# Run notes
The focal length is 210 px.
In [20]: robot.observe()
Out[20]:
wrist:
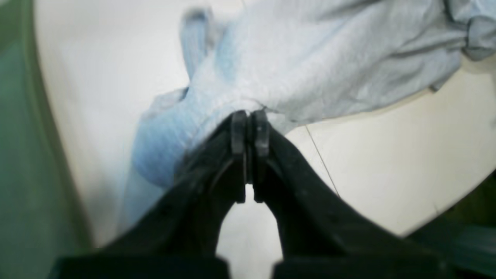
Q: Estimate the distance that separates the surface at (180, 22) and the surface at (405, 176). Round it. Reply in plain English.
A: 40cm or so.
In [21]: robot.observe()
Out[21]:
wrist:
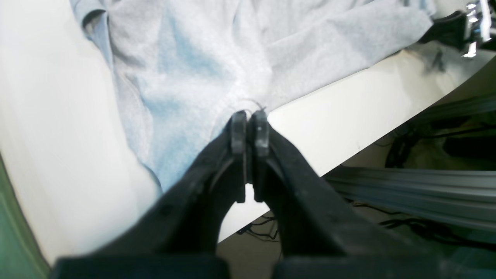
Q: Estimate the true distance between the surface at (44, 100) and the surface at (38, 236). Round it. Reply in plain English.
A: ~16cm
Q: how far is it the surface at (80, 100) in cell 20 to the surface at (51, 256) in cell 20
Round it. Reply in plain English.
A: roughly 19cm
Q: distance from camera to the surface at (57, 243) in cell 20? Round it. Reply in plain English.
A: It's about 24cm away.
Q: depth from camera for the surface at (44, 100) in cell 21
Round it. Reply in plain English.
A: Estimated at 25cm.
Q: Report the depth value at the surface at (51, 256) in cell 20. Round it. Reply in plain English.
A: The surface at (51, 256) in cell 20 sits about 24cm away.
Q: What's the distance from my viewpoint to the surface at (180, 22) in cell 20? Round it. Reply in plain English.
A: Close to 30cm.
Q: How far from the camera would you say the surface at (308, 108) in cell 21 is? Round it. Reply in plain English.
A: It's about 34cm away.
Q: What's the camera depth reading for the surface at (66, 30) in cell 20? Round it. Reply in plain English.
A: Around 28cm.
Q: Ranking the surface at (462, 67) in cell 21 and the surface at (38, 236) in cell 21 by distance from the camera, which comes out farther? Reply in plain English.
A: The surface at (462, 67) in cell 21 is further away.
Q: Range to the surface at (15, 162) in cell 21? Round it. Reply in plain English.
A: Around 23cm.
